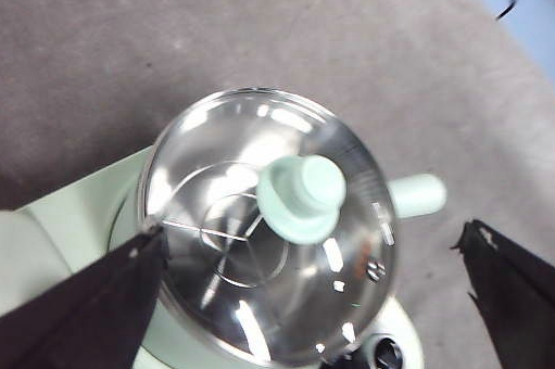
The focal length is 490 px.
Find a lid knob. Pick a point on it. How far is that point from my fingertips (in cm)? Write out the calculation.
Where the fingertips would meet: pixel (320, 238), depth ≈ 12.3 cm
Lid knob: pixel (302, 189), depth ≈ 24.5 cm
Forward = object depth − fingertip depth = 24.5 − 12.3 = 12.2 cm
Right of the fingertips ≈ -0.8 cm
Down from the fingertips ≈ 0.5 cm
Total distance = √(forward² + right² + down²) = √(12.2² + (-0.8)² + 0.5²) = 12.2 cm
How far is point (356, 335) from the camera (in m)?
0.27
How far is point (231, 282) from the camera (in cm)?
25.6
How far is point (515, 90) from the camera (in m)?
0.75
